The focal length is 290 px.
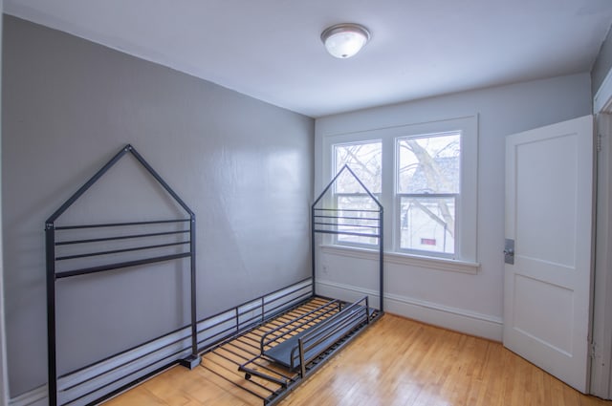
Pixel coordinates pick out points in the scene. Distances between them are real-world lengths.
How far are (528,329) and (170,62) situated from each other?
371 centimetres

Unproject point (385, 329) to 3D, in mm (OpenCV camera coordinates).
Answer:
(839, 1327, 3096)

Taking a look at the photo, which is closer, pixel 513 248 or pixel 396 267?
pixel 513 248

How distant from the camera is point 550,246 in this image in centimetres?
234

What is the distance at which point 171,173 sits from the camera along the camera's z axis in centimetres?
247

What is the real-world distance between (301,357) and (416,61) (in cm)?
246

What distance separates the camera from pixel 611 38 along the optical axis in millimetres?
1825

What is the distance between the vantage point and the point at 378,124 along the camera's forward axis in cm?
355

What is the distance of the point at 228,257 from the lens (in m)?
2.92

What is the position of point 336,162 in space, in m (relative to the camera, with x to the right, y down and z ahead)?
(0.41, -0.55, 4.01)

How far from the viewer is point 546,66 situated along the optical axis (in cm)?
237

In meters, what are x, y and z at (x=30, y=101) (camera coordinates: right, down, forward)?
(-1.65, -0.61, 1.76)

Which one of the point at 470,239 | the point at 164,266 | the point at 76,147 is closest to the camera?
the point at 76,147

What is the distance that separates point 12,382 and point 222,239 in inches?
63.5

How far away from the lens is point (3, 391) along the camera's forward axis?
1396mm

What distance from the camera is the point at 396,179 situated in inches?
136

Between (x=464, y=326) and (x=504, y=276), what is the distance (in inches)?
26.0

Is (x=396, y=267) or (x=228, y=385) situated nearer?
(x=228, y=385)

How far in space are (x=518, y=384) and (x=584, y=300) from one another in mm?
776

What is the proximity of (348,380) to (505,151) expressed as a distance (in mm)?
2456

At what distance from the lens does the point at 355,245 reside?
384 cm

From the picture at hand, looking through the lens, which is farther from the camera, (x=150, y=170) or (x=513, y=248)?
(x=513, y=248)

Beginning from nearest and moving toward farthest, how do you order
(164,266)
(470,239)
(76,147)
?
(76,147) < (164,266) < (470,239)
